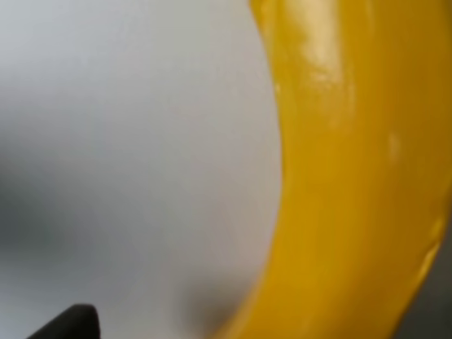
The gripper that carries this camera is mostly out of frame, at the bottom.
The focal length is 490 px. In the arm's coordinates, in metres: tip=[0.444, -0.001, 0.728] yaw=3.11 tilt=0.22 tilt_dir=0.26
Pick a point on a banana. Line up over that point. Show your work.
Banana: pixel (370, 73)
Spot straight below the gripper: (278, 325)
Gap right in the picture ~ 0.016 m
Gap up in the picture ~ 0.063 m
Picture right, in the arm's axes = (cos(yaw), sin(yaw)) = (cos(3.11), sin(3.11)) = (-1.000, 0.032)
Picture up, in the arm's axes = (-sin(yaw), cos(yaw)) = (-0.032, -1.000)
Move = gap right * picture right + gap up * picture up = 0.016 * (-1.000, 0.032) + 0.063 * (-0.032, -1.000) = (-0.018, -0.062) m
New position = tip + move = (0.444, -0.001) + (-0.018, -0.062) = (0.426, -0.063) m
Length of the move = sqrt((-0.018)**2 + (-0.062)**2) = 0.065 m
Lined up before the move (within 0.02 m)? 0.065 >= 0.02, so no
